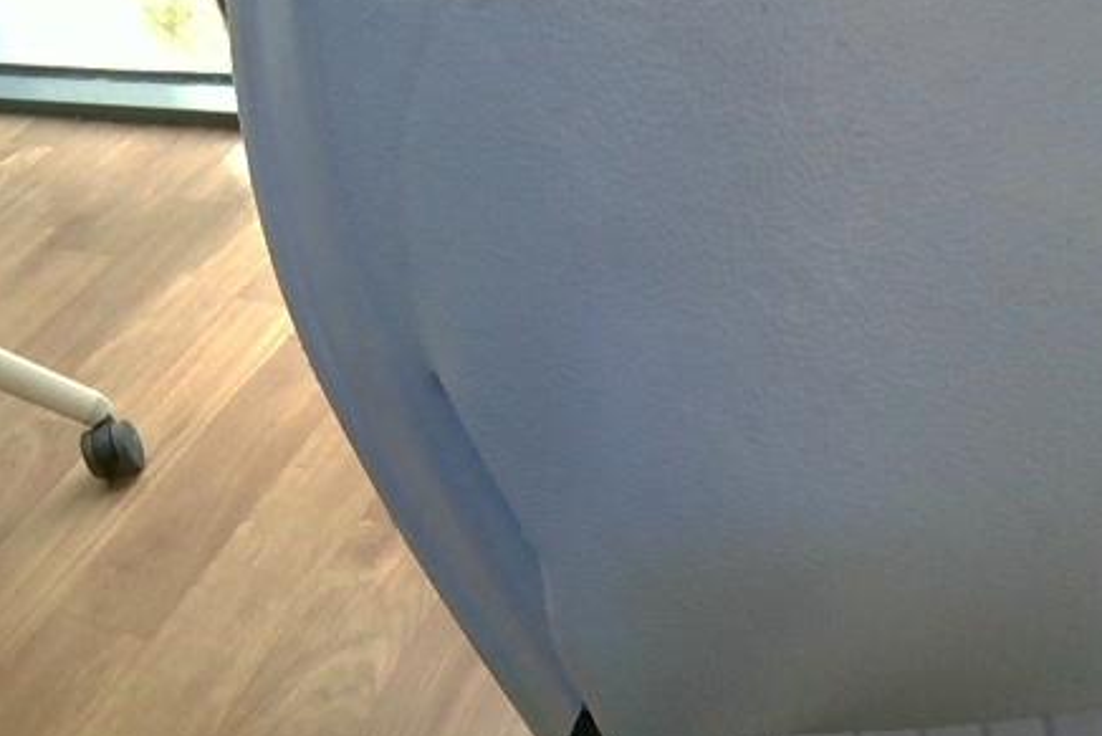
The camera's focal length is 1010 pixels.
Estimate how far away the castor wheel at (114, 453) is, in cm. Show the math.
Real size ≈ 5.5 cm
Edges: (99, 422), (126, 476)
Size in pixels = √((126 − 99)² + (476 − 422)²) = 60 px
Depth = focal length × real size / size in pixels = 1010 × 5.5 / 60 = 92.6 cm
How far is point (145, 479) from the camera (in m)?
0.96
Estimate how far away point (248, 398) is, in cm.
102.5
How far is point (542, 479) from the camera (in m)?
0.09
